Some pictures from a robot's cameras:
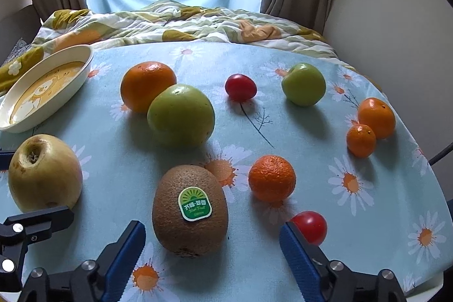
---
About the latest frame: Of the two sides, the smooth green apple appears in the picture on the right.
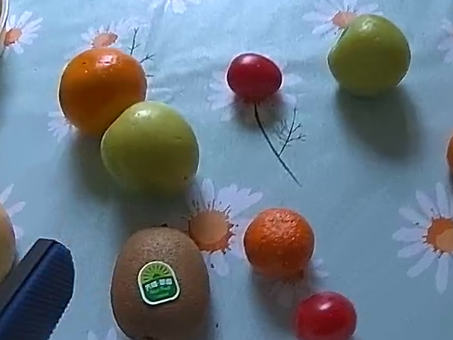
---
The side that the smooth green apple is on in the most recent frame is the left.
